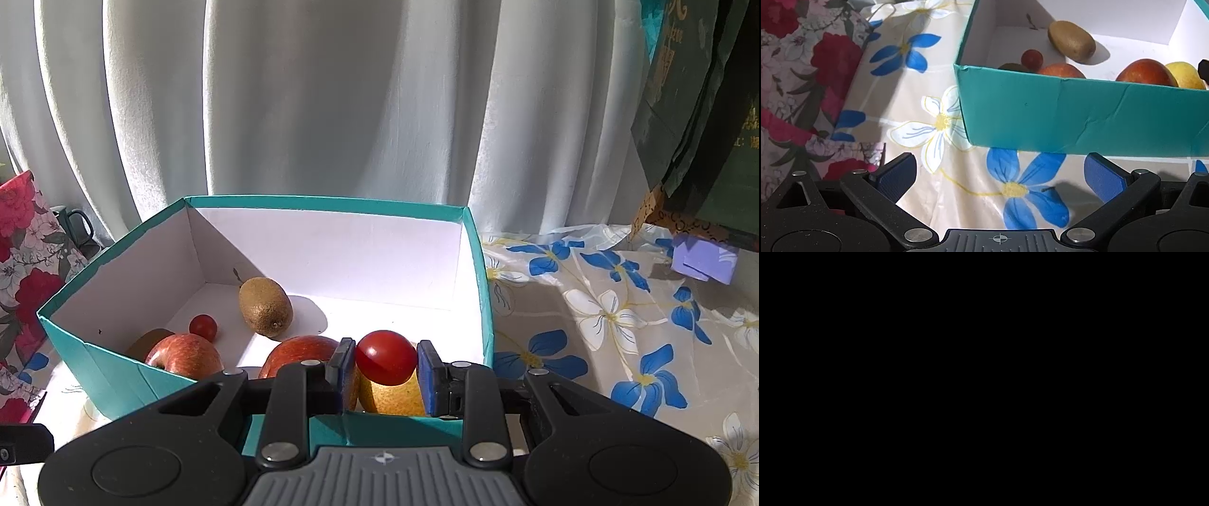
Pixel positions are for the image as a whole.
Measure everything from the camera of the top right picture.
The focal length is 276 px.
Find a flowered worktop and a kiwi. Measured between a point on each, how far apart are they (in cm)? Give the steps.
Flowered worktop: at (932, 74), depth ≈ 34.2 cm
Kiwi: at (1071, 45), depth ≈ 33.1 cm
Difference across the image ≈ 17.7 cm
Depth difference = 34.2 - 33.1 = 1.1 cm
Distance = √(difference across the image² + depth difference²) = √(17.7² + 1.1²) = 17.7 cm
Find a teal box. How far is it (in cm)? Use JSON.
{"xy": [1072, 115], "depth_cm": 21.4}
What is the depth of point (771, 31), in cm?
23.1
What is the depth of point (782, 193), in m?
0.066
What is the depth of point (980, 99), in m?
0.215
